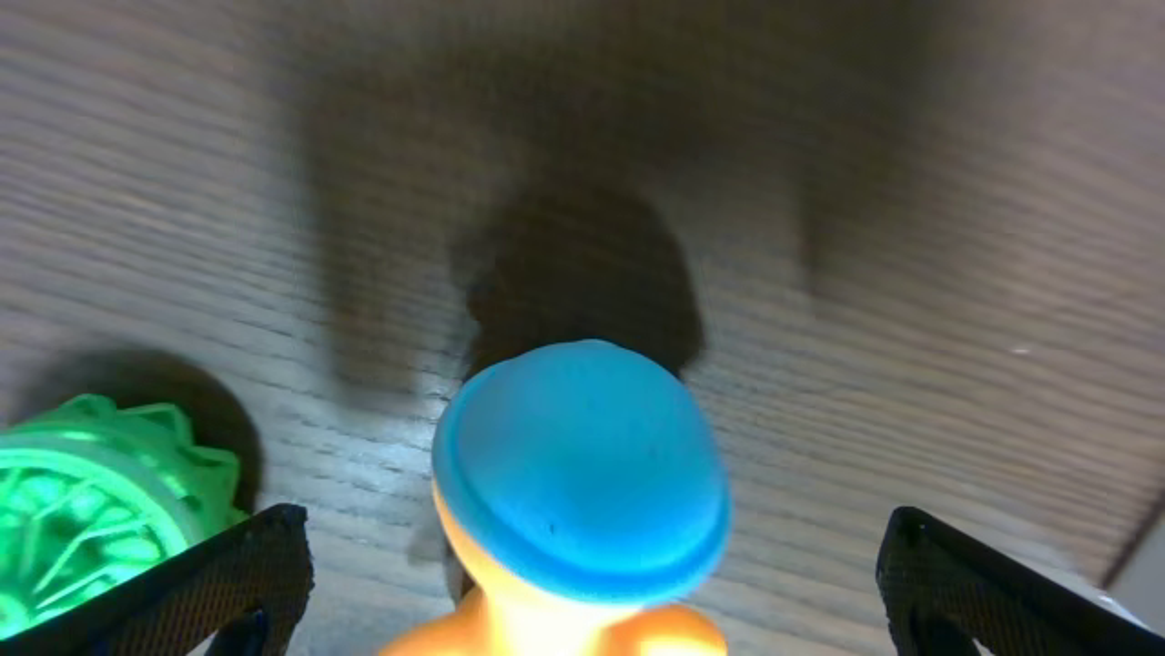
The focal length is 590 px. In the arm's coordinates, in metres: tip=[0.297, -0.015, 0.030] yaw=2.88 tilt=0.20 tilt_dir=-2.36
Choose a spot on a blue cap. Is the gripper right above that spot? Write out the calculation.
Blue cap: at (579, 472)
Spot straight below the gripper: (580, 538)
Offset right in the picture ≈ 0.000 m
Offset up in the picture ≈ 0.011 m
Picture right, in the arm's axes = (cos(yaw), sin(yaw)) = (cos(2.88), sin(2.88)) = (-0.966, 0.259)
Picture up, in the arm's axes = (-sin(yaw), cos(yaw)) = (-0.259, -0.966)
Move = offset right × picture right + offset up × picture up = 0.000 × (-0.966, 0.259) + 0.011 × (-0.259, -0.966) = (-0.003, -0.011) m
Target = tip + move = (0.297, -0.015) + (-0.003, -0.011) = (0.294, -0.026) m
Distance to move = √((-0.003)² + (-0.011)²) = 0.011 m
Lined up (within 0.02 m)? 0.011 < 0.02, so yes
